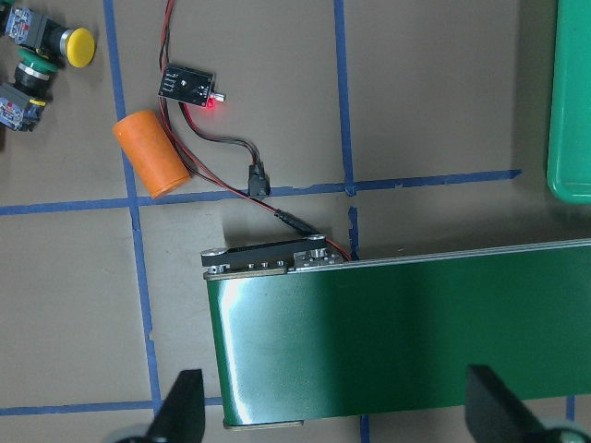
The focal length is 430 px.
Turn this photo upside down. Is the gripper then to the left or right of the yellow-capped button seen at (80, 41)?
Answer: left
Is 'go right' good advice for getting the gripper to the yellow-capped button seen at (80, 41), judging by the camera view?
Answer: no
